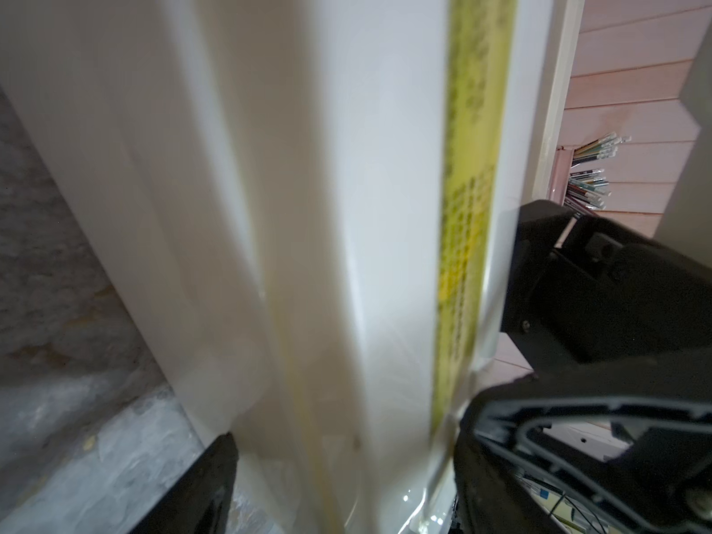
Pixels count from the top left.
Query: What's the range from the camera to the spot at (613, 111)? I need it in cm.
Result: 59.4 centimeters
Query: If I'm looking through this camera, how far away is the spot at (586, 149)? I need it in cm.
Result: 50.2 centimeters
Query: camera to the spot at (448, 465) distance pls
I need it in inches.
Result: 3.9 inches
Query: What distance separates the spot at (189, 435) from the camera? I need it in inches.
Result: 4.6 inches
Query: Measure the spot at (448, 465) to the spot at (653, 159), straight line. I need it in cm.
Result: 73.9 centimeters
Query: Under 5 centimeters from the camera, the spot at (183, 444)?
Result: no
